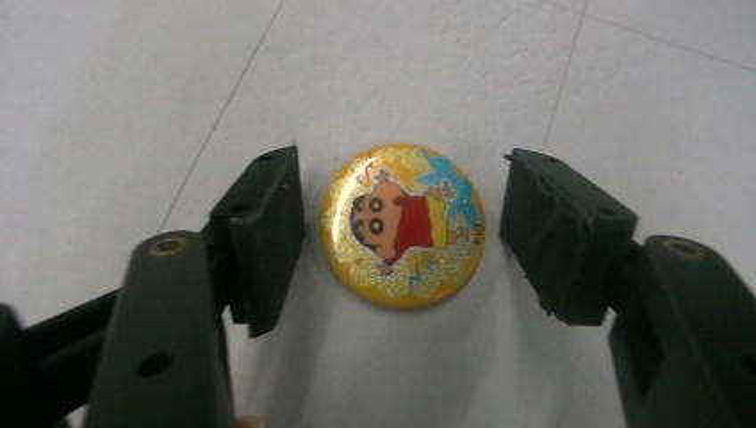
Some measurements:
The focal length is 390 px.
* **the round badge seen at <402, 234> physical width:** 1.7 inches
